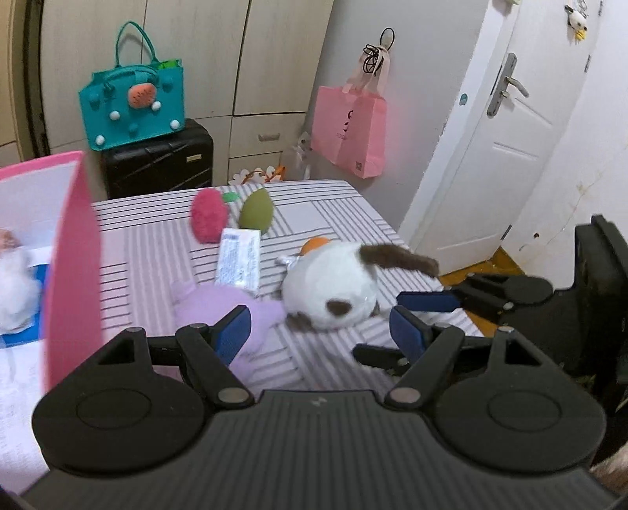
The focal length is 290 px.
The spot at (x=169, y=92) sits 650 millimeters from the camera.
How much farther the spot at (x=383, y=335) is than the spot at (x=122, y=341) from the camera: 194 millimeters.
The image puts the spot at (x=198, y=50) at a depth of 756 millimeters.
